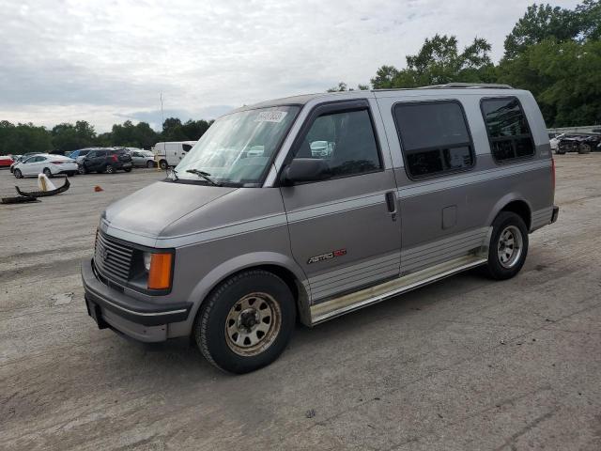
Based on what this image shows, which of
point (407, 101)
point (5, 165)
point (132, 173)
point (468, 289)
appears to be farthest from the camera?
point (5, 165)

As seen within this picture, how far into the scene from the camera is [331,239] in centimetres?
377

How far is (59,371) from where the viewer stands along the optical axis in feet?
12.2

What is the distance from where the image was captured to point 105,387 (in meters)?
3.45

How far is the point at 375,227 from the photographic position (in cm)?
402

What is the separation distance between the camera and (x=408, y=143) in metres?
4.27

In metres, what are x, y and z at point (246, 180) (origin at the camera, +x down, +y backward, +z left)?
(-0.34, -3.59, 0.42)

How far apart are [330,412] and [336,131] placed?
2.19 metres

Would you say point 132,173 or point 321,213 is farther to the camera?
point 132,173

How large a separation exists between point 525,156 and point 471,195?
1.12m

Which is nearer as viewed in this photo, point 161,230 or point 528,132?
point 161,230

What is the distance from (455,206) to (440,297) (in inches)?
39.5

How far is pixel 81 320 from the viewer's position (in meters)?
4.72

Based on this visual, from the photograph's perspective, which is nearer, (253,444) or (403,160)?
(253,444)

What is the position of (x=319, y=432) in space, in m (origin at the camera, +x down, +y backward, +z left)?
(1.25, -2.81, -0.12)

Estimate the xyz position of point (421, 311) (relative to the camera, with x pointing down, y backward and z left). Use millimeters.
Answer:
(846, -4570, -1189)

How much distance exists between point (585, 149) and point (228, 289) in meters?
33.7

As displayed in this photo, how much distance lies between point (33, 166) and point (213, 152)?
99.1 feet

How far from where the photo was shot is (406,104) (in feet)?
14.2

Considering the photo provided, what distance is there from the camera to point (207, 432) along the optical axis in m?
2.88

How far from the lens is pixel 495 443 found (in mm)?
2621

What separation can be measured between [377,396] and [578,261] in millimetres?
4101

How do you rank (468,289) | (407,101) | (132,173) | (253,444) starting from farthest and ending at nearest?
(132,173)
(468,289)
(407,101)
(253,444)
